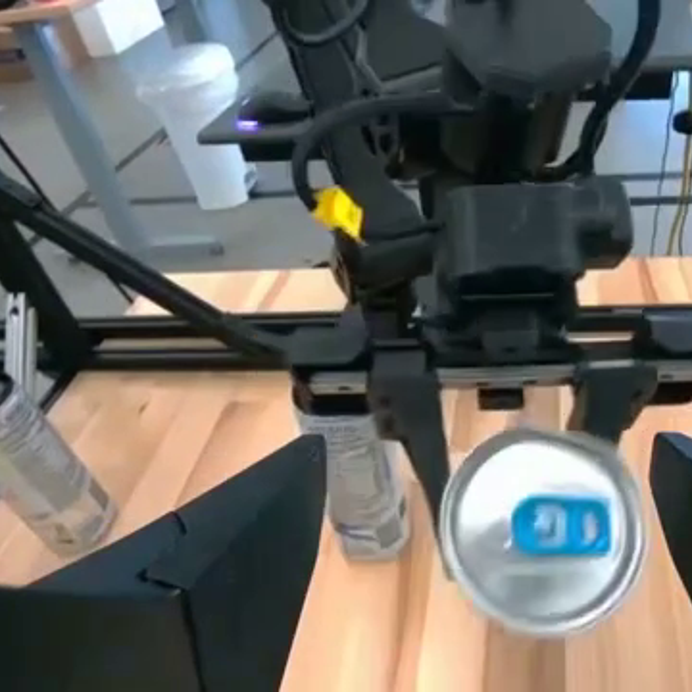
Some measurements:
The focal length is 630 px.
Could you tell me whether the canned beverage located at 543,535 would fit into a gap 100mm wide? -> Yes.
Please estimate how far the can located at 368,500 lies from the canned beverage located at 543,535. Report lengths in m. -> 0.281m or so.
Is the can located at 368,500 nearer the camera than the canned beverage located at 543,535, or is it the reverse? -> I'd say the canned beverage.
